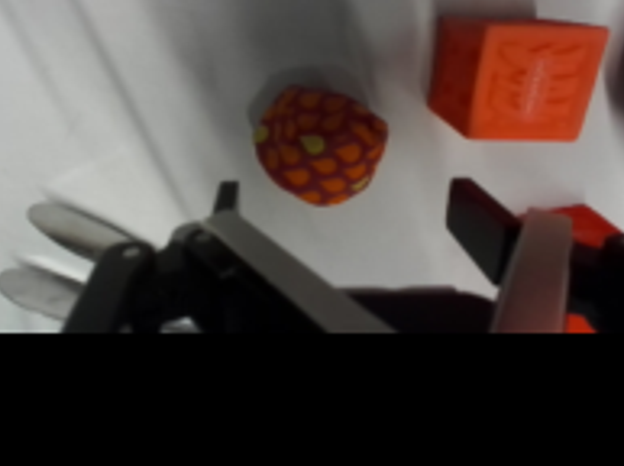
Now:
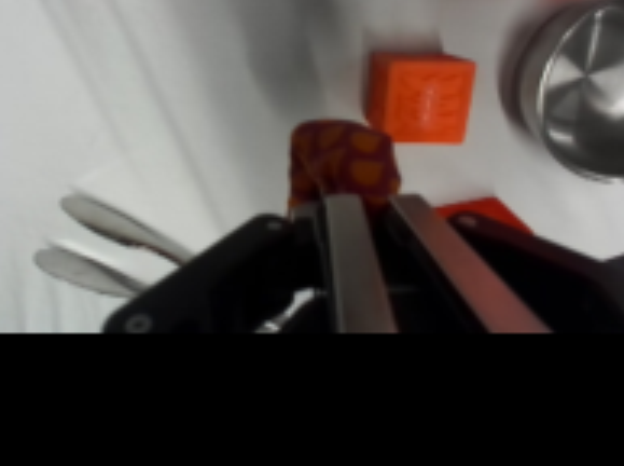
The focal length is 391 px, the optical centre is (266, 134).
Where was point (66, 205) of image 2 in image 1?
[33, 215]
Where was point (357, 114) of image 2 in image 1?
[417, 100]
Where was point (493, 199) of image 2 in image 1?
[582, 206]
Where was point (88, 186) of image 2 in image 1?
[65, 190]
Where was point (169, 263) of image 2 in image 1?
hidden
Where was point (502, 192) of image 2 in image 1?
[595, 198]
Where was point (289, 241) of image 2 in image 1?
on the gripper
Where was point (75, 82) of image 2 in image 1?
[44, 54]
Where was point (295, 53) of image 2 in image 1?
[340, 17]
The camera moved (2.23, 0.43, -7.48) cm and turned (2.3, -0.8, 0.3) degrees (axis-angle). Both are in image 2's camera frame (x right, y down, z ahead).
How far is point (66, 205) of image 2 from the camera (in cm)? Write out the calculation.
Same point in image 1: (33, 215)
Lens distortion: small
Without the rotation = (33, 215) rotated by (-2.3, 0.8, -0.3) degrees = (39, 232)
Parallax in x = 39 − 66 = -27 px
Pixels from centre = 39 − 266 = -227 px
Depth = (focal length × move right − pixels from centre × move ahead) ÷ parallax = (391 × 2.23 − (-227) × (-7.48)) ÷ (-27) = (871.93 − 1697.96) ÷ (-27) = -826.03 ÷ (-27) = 30.6 cm
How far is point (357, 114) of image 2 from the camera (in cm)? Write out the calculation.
Same point in image 1: (417, 100)
Lens distortion: small
Without the rotation = (417, 100) rotated by (-2.3, 0.8, -0.3) degrees = (423, 115)
Parallax in x = 423 − 357 = 66 px
Pixels from centre = 423 − 266 = 157 px
Depth = (focal length × move right − pixels from centre × move ahead) ÷ parallax = (391 × 2.23 − 157 × (-7.48)) ÷ 66 = (871.93 − (-1174.36)) ÷ 66 = 2046.29 ÷ 66 = 31.0 cm
